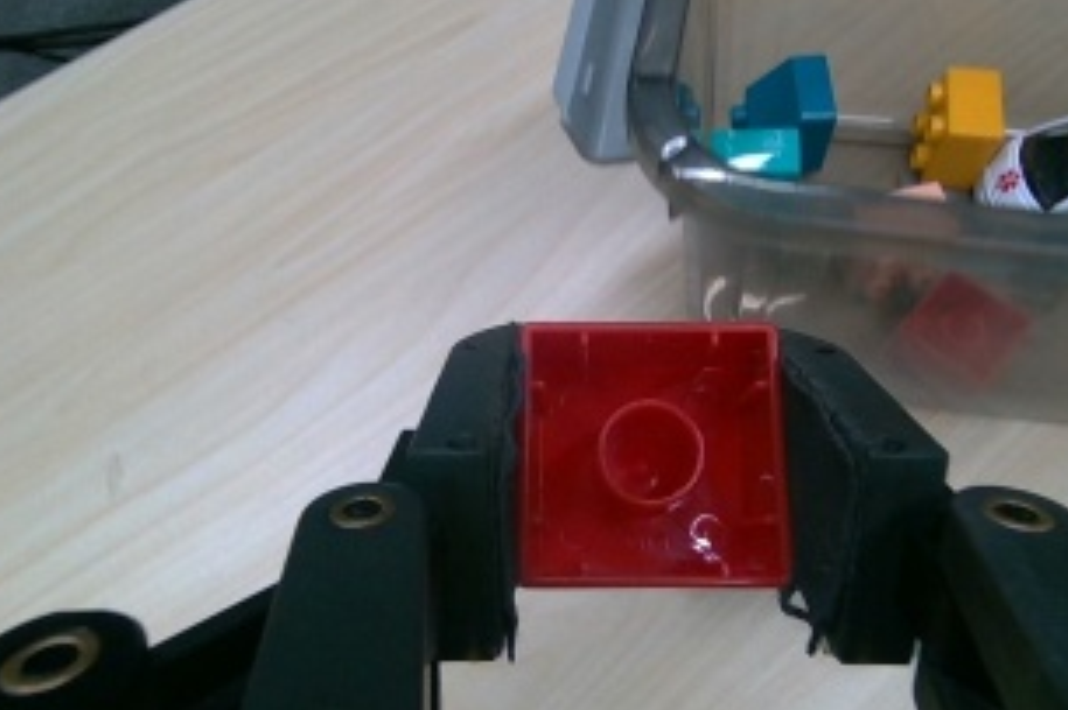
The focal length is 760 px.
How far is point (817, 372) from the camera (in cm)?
9.1
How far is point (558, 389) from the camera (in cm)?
9.9
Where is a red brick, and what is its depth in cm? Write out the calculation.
Position in the image: (653, 452)
Edges: (654, 323), (654, 585)
Span in the image = 585 - 323 = 262 px
Physical span ~ 3.2 cm
Distance = focal length * physical span / span in the image = 760 * 3.2 / 262 = 9.3 cm
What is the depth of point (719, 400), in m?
0.10
